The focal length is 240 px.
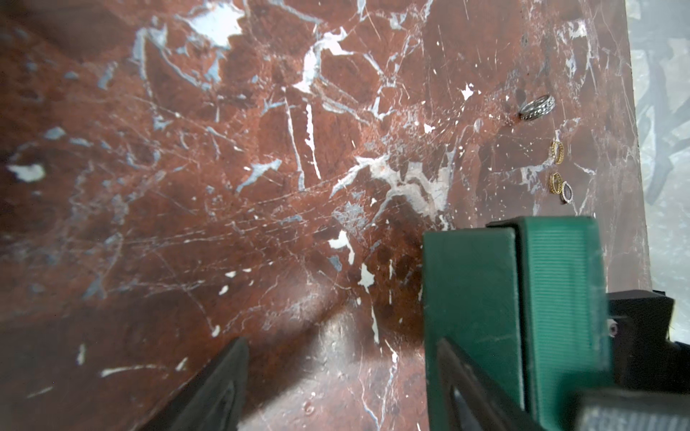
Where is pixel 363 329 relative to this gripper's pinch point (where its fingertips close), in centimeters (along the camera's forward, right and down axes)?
(3.1, 1.0, 0.6)

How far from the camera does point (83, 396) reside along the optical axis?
0.250ft

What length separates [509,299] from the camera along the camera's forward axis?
0.085 meters

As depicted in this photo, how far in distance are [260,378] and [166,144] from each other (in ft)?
0.310

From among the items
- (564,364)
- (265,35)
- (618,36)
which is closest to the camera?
(564,364)

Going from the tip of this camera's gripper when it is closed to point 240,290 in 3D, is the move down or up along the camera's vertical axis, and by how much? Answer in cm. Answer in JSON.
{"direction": "up", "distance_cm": 2.1}

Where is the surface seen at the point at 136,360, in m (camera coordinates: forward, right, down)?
(0.083, -0.071, 0.047)

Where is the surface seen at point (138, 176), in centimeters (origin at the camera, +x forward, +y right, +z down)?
(8.4, -7.1, -1.2)

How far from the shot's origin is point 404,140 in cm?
14.3

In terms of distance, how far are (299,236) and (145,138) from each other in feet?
0.216

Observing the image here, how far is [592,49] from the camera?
287 millimetres

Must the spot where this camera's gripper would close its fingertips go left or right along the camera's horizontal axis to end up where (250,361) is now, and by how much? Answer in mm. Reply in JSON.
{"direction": "left", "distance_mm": 38}

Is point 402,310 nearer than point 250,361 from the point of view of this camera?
No

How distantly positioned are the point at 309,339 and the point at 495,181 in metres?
0.171

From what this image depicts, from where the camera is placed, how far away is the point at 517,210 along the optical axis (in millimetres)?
201

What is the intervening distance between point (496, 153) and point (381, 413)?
184 millimetres

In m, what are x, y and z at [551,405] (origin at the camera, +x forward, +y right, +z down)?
(0.078, 0.068, 0.058)

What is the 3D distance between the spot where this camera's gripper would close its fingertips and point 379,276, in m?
0.046

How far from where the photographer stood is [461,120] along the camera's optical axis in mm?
168

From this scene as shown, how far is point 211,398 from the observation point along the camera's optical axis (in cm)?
7.1

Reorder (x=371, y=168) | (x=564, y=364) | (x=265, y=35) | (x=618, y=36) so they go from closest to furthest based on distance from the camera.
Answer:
(x=564, y=364) → (x=265, y=35) → (x=371, y=168) → (x=618, y=36)

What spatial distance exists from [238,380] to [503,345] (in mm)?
95

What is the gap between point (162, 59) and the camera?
0.088 metres

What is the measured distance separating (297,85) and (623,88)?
0.487 metres

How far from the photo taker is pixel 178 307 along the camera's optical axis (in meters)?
0.089

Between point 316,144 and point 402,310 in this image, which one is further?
point 402,310
